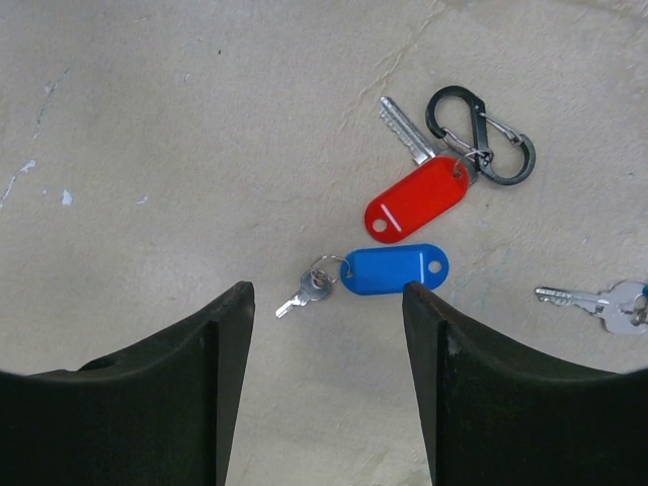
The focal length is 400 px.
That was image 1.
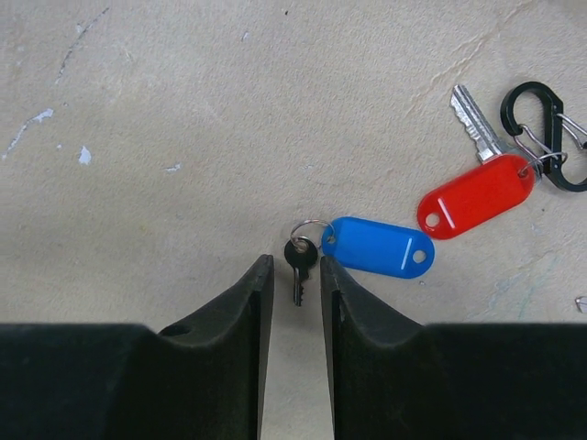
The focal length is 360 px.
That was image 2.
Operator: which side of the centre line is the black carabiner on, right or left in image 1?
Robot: right
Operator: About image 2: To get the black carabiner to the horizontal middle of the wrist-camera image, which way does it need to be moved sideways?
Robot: left
